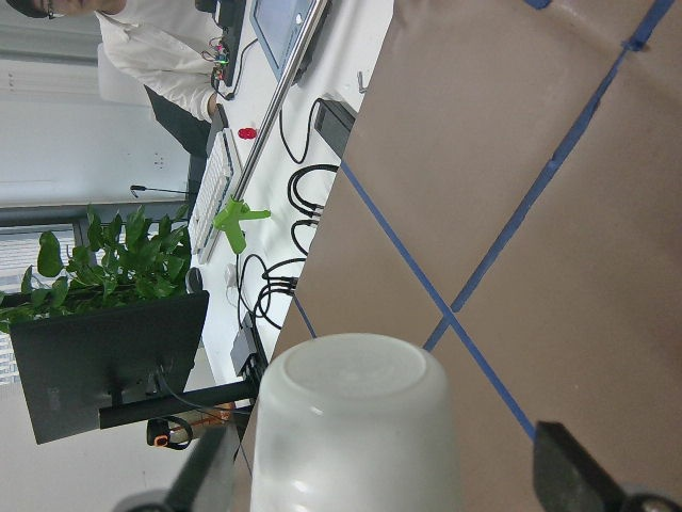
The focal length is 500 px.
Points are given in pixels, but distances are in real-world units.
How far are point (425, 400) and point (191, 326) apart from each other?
0.886 meters

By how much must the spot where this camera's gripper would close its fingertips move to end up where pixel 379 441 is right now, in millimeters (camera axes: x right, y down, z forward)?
(-2, -9, -30)

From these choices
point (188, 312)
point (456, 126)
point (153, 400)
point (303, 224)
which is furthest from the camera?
point (153, 400)

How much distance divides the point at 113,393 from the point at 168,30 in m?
0.984

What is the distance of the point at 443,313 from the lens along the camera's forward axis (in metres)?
0.462

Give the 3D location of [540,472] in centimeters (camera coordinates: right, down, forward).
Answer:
(5.6, 6.1, 14.0)

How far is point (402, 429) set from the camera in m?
0.132

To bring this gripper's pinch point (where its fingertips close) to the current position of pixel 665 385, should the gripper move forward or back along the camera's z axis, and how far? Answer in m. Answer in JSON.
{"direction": "forward", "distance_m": 0.137}

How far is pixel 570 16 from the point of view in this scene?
0.327 m

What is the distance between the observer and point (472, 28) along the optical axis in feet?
1.309

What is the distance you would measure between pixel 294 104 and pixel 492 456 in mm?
637

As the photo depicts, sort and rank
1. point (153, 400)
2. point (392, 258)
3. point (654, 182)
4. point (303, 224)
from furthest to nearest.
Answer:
point (153, 400)
point (303, 224)
point (392, 258)
point (654, 182)

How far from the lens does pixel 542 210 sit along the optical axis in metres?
0.359

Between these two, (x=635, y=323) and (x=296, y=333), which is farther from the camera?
(x=296, y=333)

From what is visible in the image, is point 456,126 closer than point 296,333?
Yes

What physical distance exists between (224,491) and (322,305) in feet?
1.747

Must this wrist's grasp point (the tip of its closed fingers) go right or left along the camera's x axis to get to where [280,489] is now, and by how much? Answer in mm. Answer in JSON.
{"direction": "left", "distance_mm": 29}

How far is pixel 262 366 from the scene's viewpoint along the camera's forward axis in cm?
105.7

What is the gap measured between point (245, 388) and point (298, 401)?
1007 millimetres

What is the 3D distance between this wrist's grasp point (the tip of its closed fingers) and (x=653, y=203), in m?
0.235

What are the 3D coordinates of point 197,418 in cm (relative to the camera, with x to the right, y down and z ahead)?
(-35.9, 40.1, 122.4)

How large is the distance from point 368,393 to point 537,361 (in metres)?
0.282

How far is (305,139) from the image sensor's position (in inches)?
32.38

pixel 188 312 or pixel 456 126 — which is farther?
pixel 188 312

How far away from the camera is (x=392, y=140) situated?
1.647 ft

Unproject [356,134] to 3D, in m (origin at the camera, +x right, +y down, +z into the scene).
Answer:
(0.015, -0.136, 0.558)

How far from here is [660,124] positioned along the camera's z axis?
28.6 centimetres
